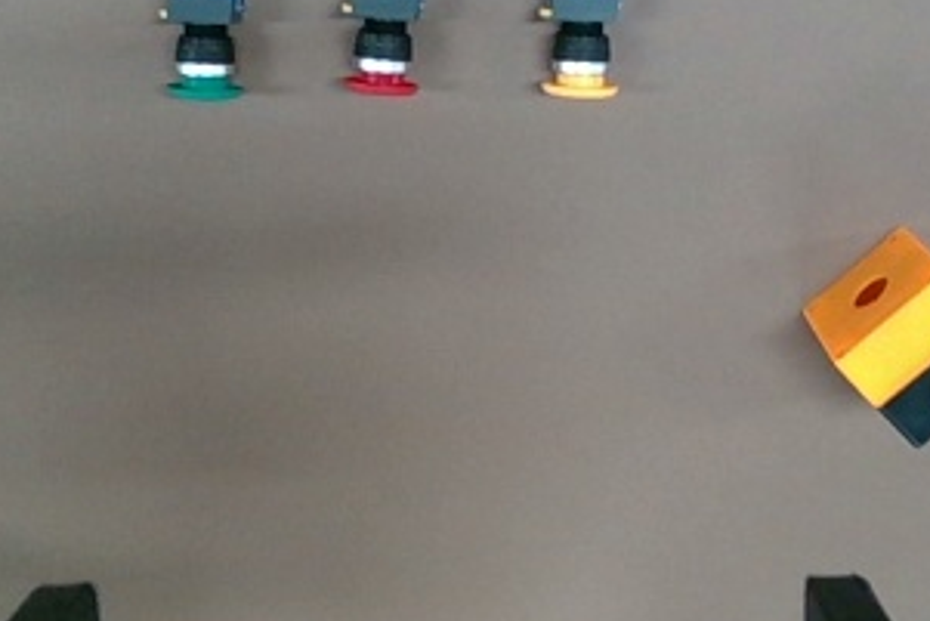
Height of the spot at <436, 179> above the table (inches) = 0.0
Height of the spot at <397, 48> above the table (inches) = 0.9
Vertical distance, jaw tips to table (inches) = 18.5
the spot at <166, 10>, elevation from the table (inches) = 0.9
